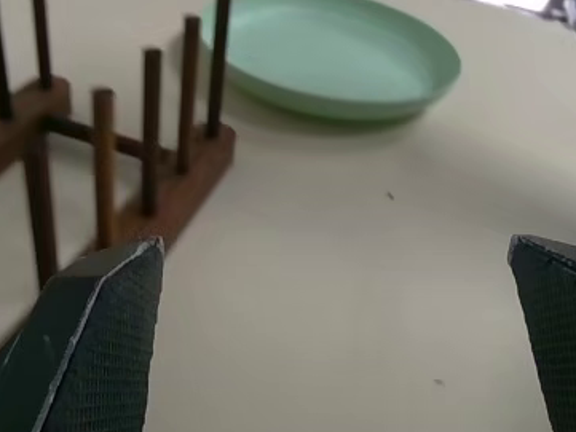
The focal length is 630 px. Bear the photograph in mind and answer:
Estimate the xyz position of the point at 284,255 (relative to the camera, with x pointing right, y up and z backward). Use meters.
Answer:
(-0.002, -0.019, -0.297)

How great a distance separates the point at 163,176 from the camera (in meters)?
0.303

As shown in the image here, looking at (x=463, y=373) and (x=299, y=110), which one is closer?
(x=463, y=373)

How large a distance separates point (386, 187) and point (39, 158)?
0.219 meters

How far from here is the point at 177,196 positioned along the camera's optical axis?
291mm

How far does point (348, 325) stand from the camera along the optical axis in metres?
0.268

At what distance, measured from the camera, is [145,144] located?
25.5 centimetres

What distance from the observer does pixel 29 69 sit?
0.384 meters

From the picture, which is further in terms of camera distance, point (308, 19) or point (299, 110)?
point (308, 19)

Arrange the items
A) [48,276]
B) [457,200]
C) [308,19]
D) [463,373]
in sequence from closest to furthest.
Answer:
1. [48,276]
2. [463,373]
3. [457,200]
4. [308,19]

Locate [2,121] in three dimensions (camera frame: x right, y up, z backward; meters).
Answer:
(-0.145, 0.048, -0.315)

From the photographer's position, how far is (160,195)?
11.36 inches

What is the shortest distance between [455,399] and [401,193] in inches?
5.35

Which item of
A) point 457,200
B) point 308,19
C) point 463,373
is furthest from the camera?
point 308,19

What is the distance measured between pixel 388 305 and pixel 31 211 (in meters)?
0.160

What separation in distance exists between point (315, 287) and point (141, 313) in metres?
0.195

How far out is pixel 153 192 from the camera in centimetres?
27.1

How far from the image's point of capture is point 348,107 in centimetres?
38.3

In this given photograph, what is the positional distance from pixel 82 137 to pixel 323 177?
13.2cm

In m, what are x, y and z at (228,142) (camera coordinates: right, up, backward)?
(-0.031, 0.039, -0.333)

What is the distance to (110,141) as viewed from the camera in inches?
8.39

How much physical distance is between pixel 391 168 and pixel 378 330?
5.16 inches
